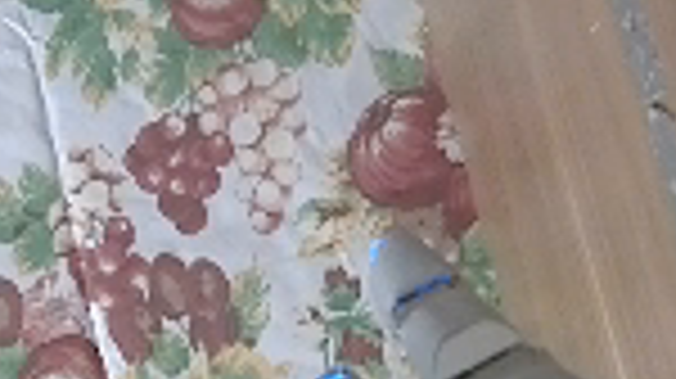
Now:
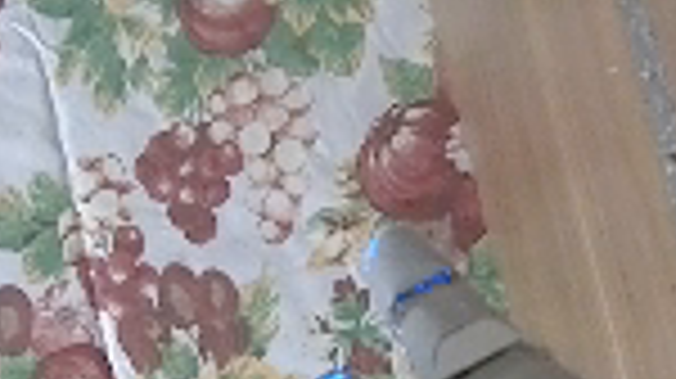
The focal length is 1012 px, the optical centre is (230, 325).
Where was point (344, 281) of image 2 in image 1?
[335, 271]
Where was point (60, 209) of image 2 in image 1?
[50, 201]
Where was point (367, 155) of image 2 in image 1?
[357, 145]
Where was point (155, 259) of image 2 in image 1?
[145, 250]
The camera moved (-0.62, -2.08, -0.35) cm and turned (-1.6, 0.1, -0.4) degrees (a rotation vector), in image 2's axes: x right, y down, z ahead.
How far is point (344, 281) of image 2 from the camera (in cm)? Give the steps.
In image 1: (335, 271)
Lens distortion: small
With the camera's turn undone = (335, 271) rotated by (1.6, -0.1, 0.4) degrees = (334, 243)
Parallax in y = 243 − 281 = -38 px
Pixels from centre = 243 − 325 = -82 px
Depth = (focal length × move down − pixels from centre × move ahead) / parallax = (1012 × (-2.08) − (-82) × (-0.35)) / (-38) = (-2104.96 − 28.7) / (-38) = -2133.66 / (-38) = 56.1 cm
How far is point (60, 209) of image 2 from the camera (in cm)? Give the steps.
In image 1: (50, 201)
Lens distortion: small, but non-square pixels can throw off triangulation
Depth ≈ 56.7 cm
